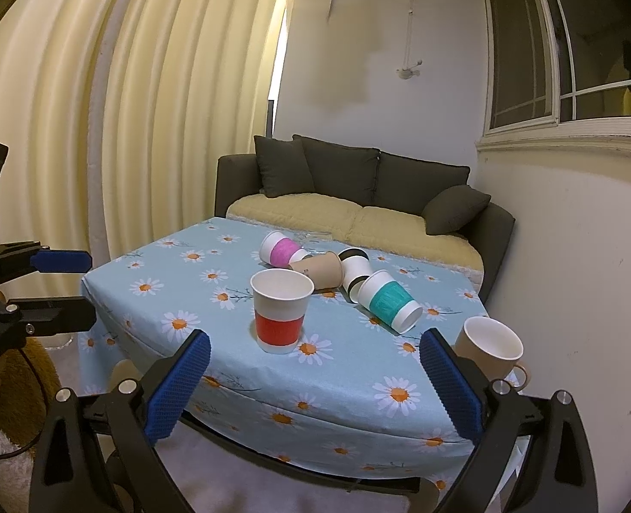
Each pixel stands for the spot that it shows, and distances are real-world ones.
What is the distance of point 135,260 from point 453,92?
1.806 metres

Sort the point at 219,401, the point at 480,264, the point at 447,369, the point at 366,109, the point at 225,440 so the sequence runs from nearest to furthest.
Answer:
the point at 447,369
the point at 219,401
the point at 225,440
the point at 480,264
the point at 366,109

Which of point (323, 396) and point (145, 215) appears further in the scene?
point (145, 215)

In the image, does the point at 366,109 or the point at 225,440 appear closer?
the point at 225,440

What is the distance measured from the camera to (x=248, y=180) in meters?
1.221

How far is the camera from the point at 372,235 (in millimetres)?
1011

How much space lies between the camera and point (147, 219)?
976 millimetres

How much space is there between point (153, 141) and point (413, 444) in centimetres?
124.6

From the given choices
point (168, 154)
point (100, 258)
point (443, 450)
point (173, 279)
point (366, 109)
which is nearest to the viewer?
point (443, 450)

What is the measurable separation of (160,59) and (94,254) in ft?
2.656

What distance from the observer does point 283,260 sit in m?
0.500

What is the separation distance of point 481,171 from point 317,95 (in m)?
1.152

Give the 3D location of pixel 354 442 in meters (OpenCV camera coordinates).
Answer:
(0.052, 0.244, 0.280)

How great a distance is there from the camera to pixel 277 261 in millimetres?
507

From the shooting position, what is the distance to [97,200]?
66.3cm

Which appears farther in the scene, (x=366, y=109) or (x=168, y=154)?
(x=366, y=109)

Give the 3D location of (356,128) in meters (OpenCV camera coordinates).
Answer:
(0.260, -0.815, 1.530)

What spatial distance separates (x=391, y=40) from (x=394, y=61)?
6.72 inches

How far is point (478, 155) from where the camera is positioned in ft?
4.401

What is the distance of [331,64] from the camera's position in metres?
1.414

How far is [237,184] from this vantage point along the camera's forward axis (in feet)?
3.799

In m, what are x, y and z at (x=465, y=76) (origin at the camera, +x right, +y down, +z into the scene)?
(0.956, -1.143, 1.174)

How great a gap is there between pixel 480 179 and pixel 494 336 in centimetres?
136.1
